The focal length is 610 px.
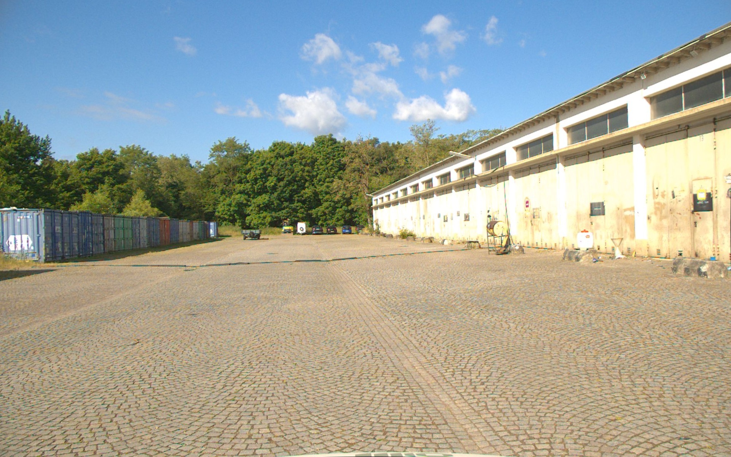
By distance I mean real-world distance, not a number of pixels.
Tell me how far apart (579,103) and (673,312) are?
15518mm

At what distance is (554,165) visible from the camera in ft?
86.6

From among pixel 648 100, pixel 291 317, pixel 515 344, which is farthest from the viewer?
pixel 648 100

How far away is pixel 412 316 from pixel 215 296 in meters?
5.76

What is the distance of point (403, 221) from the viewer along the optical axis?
65.7 metres

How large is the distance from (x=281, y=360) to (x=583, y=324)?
4230 mm

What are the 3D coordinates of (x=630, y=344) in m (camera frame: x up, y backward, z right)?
(-1.32, -7.12, 3.00)

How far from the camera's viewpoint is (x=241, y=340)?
27.2ft

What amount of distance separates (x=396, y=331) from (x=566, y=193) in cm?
1826

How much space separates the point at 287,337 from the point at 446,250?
22.9 meters

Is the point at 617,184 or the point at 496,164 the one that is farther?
the point at 496,164

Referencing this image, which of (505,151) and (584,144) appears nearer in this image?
(584,144)

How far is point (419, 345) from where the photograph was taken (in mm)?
7853

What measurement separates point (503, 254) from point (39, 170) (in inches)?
2544

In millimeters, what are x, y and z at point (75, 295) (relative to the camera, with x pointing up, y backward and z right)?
(-1758, -16062, -7730)

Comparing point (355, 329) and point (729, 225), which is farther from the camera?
point (729, 225)

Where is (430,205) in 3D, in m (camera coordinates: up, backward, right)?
(1.56, -51.78, 4.96)

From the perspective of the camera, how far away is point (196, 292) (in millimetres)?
15290

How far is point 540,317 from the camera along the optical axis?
9.21m

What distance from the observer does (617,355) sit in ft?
21.9

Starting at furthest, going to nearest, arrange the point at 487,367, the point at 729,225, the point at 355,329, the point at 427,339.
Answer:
the point at 729,225 > the point at 355,329 > the point at 427,339 > the point at 487,367

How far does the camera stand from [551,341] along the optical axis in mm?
7550

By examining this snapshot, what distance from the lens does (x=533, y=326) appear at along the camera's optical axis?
28.3 feet
